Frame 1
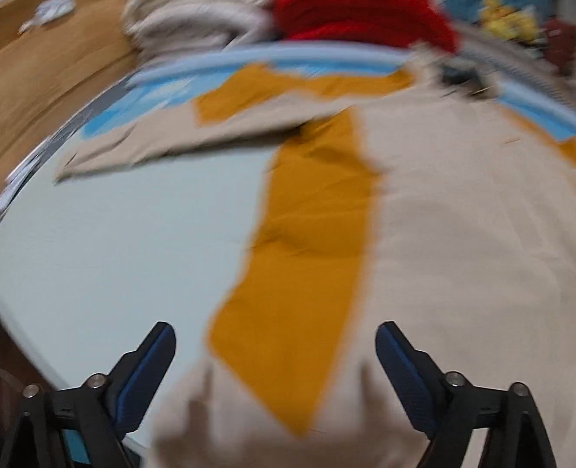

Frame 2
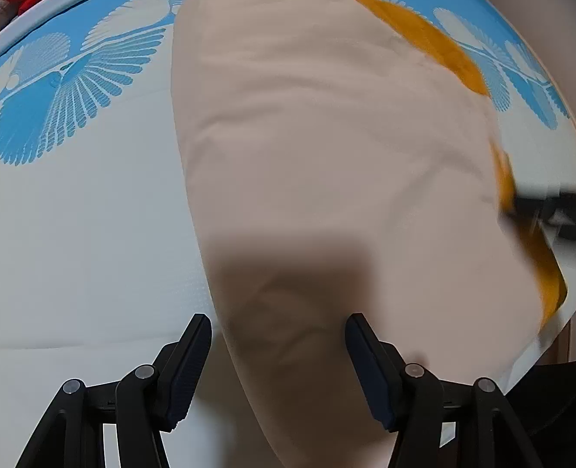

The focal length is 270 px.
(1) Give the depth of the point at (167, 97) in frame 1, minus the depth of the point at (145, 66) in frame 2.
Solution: 0.306 meters
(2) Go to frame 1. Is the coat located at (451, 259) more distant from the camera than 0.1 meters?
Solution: Yes
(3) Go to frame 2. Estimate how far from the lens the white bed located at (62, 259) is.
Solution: Approximately 0.161 meters
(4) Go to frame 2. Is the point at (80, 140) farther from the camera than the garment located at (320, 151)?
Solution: Yes
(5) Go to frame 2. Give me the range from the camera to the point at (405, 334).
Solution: Approximately 0.121 meters
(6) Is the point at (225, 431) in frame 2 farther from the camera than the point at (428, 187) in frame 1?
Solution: No
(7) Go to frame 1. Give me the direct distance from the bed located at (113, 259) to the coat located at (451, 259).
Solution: Approximately 0.295 meters
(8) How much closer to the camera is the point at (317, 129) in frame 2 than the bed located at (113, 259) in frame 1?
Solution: 0.088 meters
